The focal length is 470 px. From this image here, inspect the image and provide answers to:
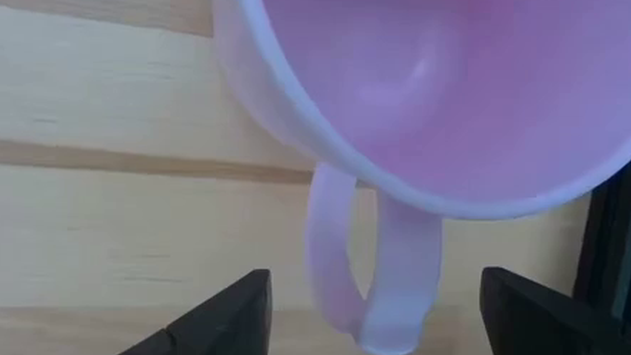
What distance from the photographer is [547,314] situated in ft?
0.251

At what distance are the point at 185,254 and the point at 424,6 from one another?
11.5cm

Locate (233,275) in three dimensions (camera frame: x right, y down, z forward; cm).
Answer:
(-2.8, 3.4, 15.8)

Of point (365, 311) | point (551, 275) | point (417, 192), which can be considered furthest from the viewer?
point (551, 275)

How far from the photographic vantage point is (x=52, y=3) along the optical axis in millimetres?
135

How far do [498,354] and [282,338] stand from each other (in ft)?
0.297

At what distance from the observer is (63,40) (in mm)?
137

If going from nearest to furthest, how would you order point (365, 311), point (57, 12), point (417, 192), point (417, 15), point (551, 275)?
point (417, 192) → point (365, 311) → point (57, 12) → point (417, 15) → point (551, 275)

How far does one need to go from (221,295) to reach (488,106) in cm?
8.8

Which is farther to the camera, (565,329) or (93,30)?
(93,30)

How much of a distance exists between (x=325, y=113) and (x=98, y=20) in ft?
0.237

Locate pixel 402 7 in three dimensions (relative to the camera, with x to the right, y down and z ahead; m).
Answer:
(0.029, -0.056, 0.157)

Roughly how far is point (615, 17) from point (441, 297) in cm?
11.7

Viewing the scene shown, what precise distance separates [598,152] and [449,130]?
5.4cm

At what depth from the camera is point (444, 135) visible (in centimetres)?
13.5

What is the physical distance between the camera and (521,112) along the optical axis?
0.113 metres

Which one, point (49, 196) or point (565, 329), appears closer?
point (565, 329)

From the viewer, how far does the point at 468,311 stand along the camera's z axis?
0.185m

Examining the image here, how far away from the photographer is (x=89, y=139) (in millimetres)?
142

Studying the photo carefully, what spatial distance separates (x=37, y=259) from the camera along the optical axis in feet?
0.468

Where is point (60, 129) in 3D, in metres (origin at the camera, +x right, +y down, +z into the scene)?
(-0.075, -0.014, 0.139)

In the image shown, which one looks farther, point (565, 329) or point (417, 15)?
point (417, 15)

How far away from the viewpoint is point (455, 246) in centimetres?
17.9
